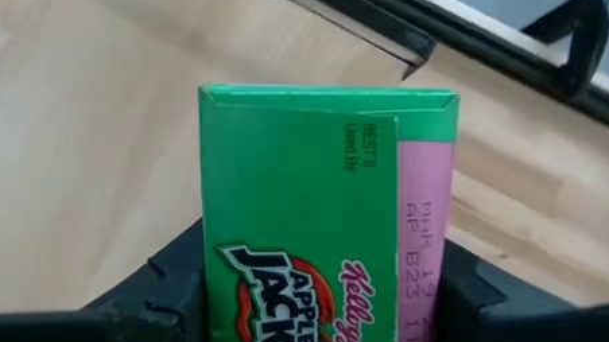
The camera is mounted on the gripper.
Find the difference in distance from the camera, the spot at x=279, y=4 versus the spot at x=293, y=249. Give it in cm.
about 16.6 centimetres

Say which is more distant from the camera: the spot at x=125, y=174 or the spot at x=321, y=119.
the spot at x=125, y=174

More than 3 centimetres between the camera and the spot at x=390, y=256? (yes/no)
yes

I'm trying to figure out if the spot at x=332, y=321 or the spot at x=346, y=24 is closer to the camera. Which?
the spot at x=332, y=321

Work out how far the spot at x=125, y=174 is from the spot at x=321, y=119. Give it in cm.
about 18.0 centimetres

